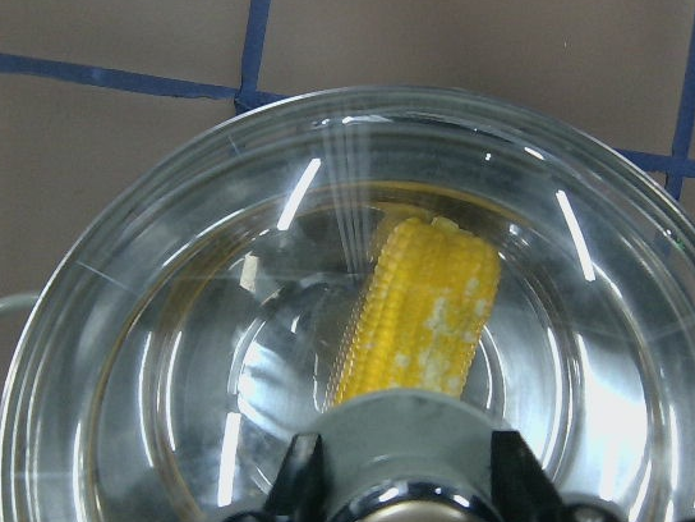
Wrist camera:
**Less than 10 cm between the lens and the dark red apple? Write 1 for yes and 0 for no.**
I can't spot any dark red apple.

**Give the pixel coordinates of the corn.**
(420, 314)

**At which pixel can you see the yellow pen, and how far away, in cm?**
No yellow pen in view, so I can't say.

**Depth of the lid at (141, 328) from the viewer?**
Somewhere near 21 cm.

